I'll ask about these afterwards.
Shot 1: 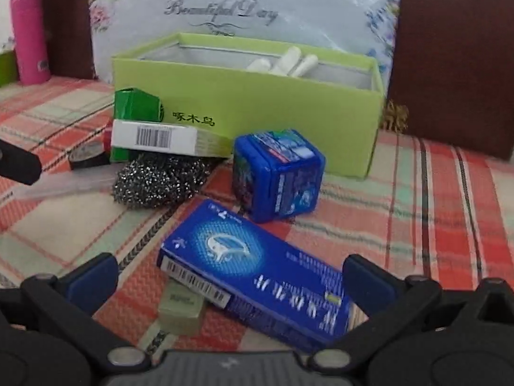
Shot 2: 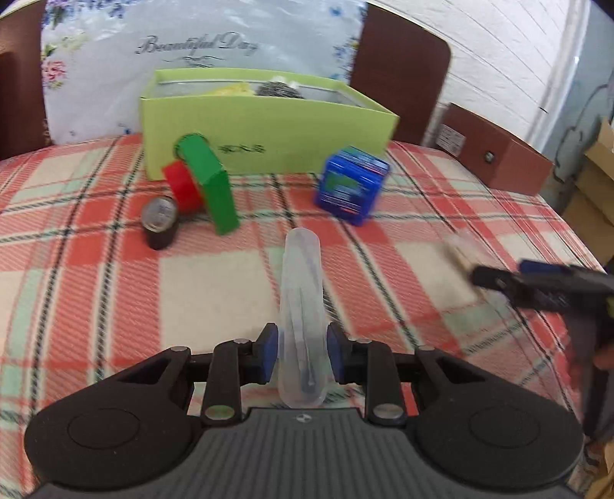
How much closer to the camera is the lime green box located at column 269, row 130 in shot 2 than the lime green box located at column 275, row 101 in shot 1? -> 0.054m
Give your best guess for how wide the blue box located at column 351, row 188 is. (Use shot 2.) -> Around 0.055m
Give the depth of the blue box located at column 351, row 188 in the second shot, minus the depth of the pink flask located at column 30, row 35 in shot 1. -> -0.302m
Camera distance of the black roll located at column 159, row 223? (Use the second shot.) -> Around 0.192m
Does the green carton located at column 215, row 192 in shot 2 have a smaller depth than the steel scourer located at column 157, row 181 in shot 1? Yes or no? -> Yes
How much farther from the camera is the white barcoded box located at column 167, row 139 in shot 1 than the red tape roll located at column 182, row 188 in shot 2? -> 0.038m
